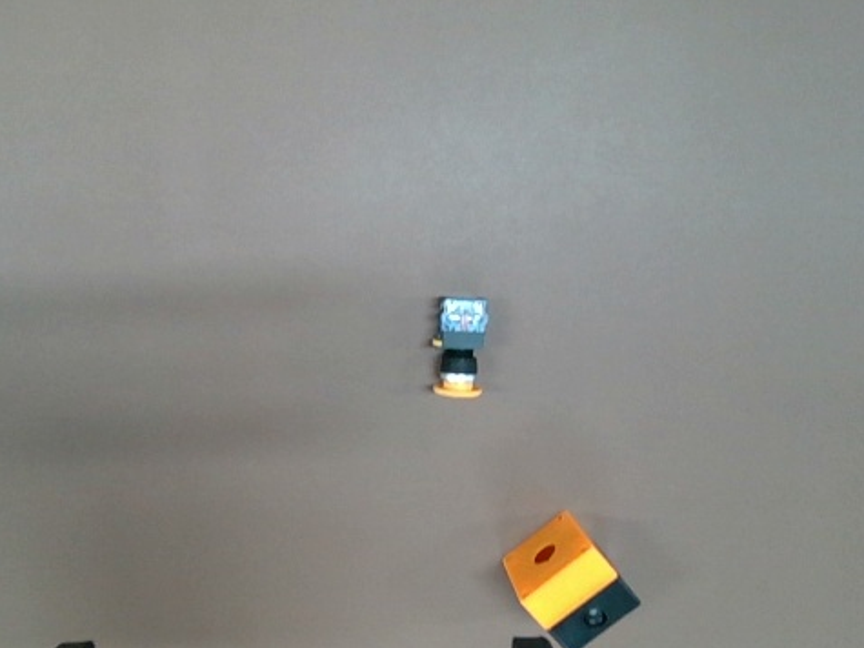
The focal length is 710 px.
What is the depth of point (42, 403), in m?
0.588
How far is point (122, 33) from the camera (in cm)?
51.8
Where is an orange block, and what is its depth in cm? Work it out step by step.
Location: (559, 570)
Opposite edges: (519, 600), (592, 543)
Size in the image = sqrt((592 - 519)^2 + (600 - 543)^2) = 93 px
Real size: about 7.2 cm
Depth = focal length * real size / size in the image = 710 * 7.2 / 93 = 55.0 cm
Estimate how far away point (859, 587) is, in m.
0.620
